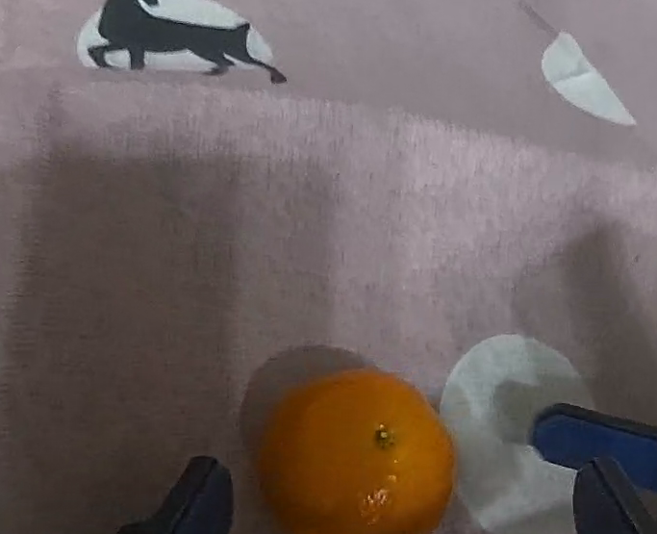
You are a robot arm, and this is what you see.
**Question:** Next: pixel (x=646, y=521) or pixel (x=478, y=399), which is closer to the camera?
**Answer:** pixel (x=646, y=521)

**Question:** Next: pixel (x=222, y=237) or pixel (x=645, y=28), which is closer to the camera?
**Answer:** pixel (x=222, y=237)

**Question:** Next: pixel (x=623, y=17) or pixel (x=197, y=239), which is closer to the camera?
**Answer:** pixel (x=197, y=239)

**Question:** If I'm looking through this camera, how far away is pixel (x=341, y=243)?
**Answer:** 17.2 centimetres

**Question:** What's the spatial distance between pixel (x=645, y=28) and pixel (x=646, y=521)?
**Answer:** 39.3 centimetres

